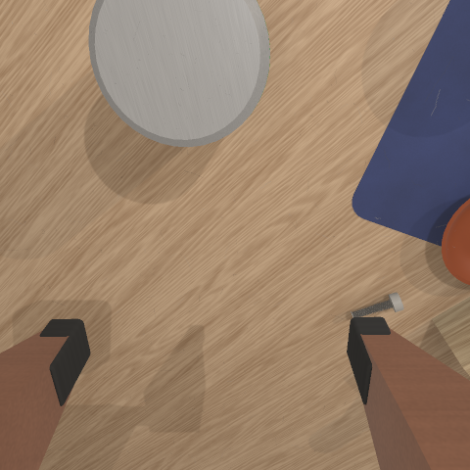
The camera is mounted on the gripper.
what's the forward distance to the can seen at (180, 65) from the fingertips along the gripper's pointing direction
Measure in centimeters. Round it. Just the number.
9
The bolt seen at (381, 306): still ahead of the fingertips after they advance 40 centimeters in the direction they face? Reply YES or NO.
NO.
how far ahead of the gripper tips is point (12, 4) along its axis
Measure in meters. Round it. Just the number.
0.20
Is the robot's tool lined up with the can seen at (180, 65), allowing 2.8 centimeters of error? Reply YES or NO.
NO.
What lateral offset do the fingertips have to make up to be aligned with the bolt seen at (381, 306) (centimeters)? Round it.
right: 12
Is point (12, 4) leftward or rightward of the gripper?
left
